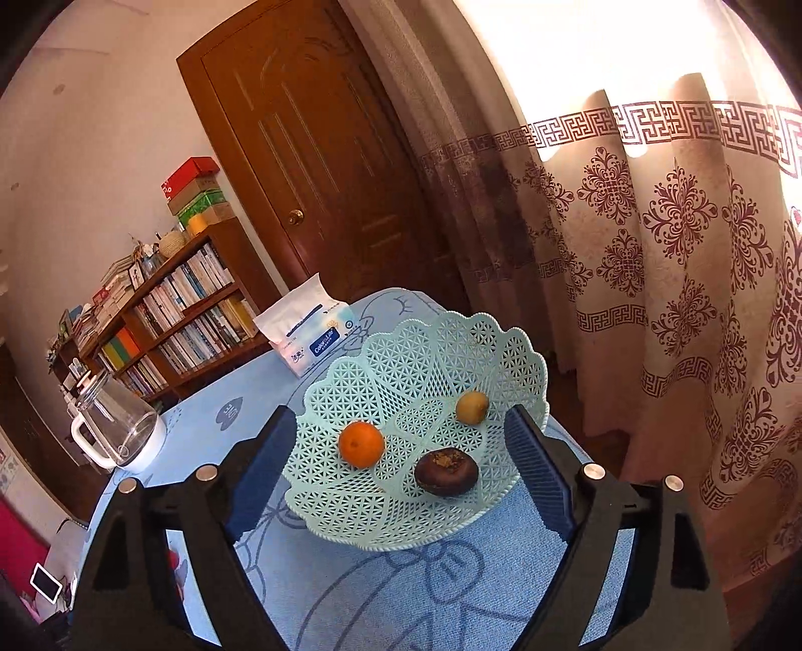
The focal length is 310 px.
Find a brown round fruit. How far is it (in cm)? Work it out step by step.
Position in the image: (471, 405)
Edges: (466, 424), (476, 391)
Size in pixels = sqrt((476 - 466)^2 + (424 - 391)^2) = 34 px
Actual size: about 2.8 cm
Distance = focal length * actual size / size in pixels = 310 * 2.8 / 34 = 25.5 cm
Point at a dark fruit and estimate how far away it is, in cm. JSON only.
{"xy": [444, 473], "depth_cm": 18.6}
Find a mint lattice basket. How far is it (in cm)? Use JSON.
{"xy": [405, 383], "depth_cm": 30.6}
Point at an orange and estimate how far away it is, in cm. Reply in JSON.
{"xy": [360, 443], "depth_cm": 23.8}
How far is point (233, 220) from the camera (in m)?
1.183
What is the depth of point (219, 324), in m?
1.295
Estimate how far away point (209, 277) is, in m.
1.188
